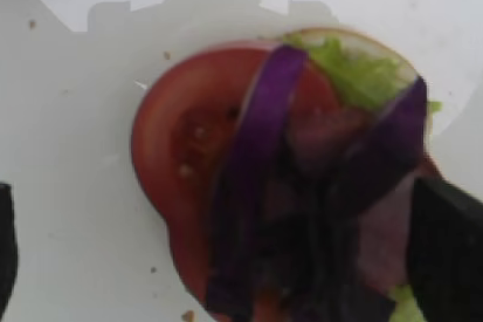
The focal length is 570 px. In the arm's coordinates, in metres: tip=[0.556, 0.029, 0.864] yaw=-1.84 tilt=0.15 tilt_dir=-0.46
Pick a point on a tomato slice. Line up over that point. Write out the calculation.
Tomato slice: at (185, 138)
Where the gripper would land: (210, 180)
Gap right in the image ≈ -0.006 m
Gap up in the image ≈ 0.006 m
Image right, in the arm's axes = (cos(yaw), sin(yaw)) = (cos(-1.84), sin(-1.84)) = (-0.266, -0.964)
Image up, in the arm's axes = (-sin(yaw), cos(yaw)) = (0.964, -0.266)
Move = gap right × image right + gap up × image up = -0.006 × (-0.266, -0.964) + 0.006 × (0.964, -0.266) = (0.007, 0.004) m
Goal = tip + move = (0.556, 0.029) + (0.007, 0.004) = (0.563, 0.033) m
Distance to move = √(0.007² + 0.004²) = 0.008 m
Lined up already (within 0.02 m)? 0.008 < 0.02, so yes
